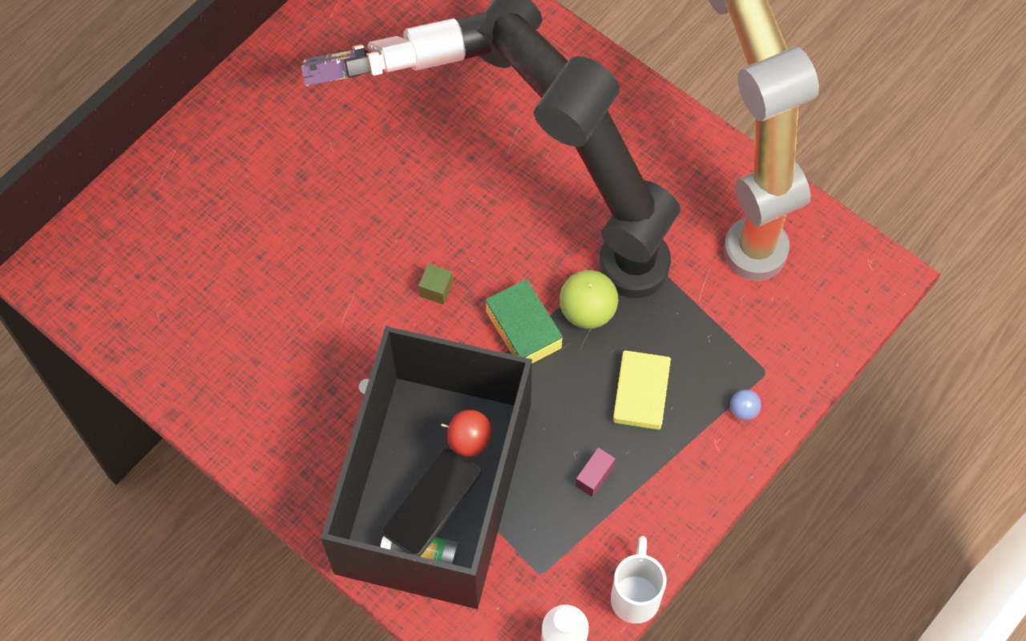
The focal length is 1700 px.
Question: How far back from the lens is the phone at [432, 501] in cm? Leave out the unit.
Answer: 225

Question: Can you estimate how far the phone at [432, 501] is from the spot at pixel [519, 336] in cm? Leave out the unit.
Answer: 28

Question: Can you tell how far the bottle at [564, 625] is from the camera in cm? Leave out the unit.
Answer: 212

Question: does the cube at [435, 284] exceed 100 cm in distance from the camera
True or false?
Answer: True.

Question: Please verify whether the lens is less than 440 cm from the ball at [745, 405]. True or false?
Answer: True.

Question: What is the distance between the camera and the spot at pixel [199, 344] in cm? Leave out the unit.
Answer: 242

